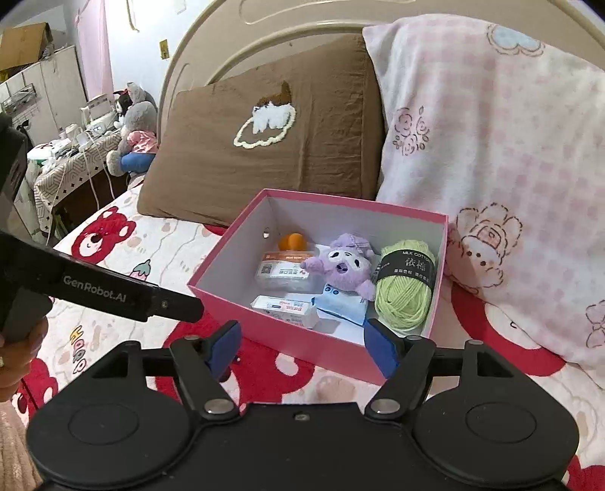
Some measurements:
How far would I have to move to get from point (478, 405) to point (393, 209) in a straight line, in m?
0.337 meters.
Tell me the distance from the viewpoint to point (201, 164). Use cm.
55.1 centimeters.
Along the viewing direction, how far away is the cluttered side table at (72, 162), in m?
0.907 meters.
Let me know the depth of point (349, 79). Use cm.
36.0 centimeters.
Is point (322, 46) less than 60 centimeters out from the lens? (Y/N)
Y.
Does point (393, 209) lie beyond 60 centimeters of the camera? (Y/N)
N.
